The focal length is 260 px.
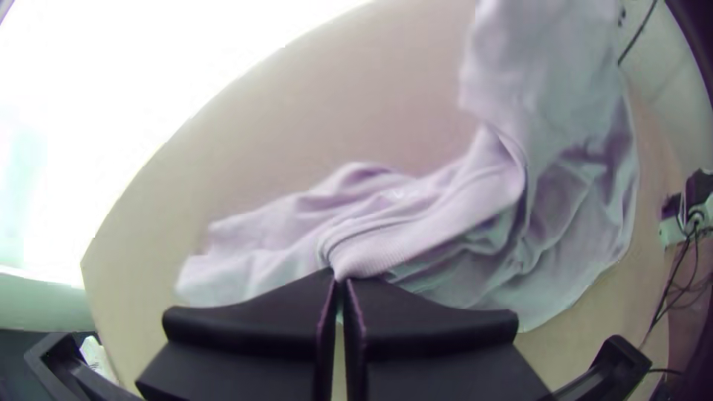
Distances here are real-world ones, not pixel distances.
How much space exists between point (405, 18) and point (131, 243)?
0.55m

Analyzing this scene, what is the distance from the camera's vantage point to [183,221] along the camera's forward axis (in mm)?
285

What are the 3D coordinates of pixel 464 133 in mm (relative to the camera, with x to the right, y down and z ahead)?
(138, -79, 249)

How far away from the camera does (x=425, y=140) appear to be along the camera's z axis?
0.837 feet

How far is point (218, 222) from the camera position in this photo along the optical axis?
0.898 ft

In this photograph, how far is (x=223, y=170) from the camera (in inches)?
11.46

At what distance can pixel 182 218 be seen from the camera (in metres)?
0.29

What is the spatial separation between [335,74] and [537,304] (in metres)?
0.35

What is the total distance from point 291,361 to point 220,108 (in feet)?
1.20

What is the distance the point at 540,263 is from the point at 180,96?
0.65 m

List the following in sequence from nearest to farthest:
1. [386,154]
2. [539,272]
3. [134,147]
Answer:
[539,272] < [386,154] < [134,147]

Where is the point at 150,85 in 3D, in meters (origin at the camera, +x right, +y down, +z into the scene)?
(-0.384, -0.246, 0.374)

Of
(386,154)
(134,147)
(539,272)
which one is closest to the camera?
(539,272)

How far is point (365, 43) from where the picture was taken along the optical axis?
12.10 inches

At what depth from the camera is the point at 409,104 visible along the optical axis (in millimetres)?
270

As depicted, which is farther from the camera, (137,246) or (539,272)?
(137,246)

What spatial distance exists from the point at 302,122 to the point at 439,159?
159mm

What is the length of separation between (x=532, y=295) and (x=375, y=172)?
198 millimetres

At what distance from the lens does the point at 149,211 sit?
0.993 ft

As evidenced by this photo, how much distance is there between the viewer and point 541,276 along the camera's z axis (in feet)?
0.58

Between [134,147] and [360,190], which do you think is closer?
[360,190]

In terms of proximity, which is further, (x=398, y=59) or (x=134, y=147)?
(x=134, y=147)

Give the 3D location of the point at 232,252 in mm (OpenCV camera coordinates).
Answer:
(-111, 49, 250)
